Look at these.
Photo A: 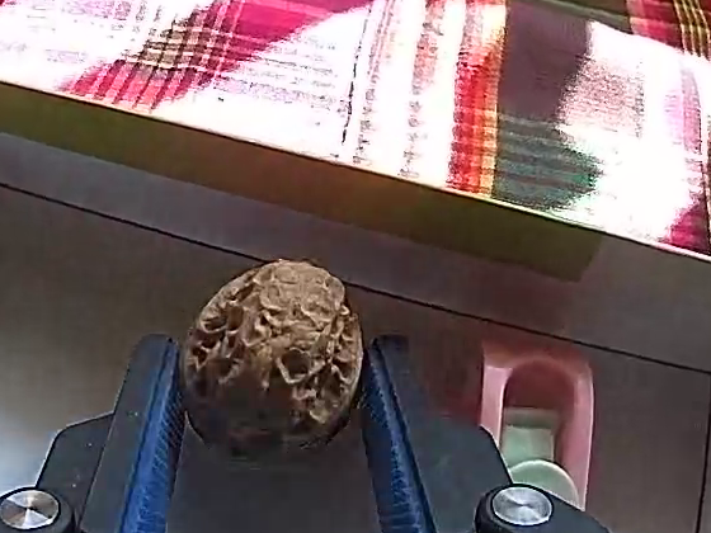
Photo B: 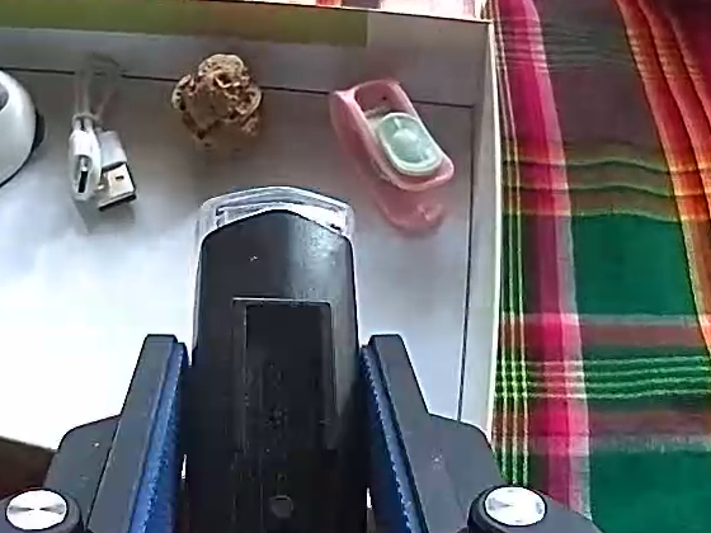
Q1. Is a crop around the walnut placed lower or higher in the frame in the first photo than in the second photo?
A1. lower

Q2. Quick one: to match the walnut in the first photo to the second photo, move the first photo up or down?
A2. up

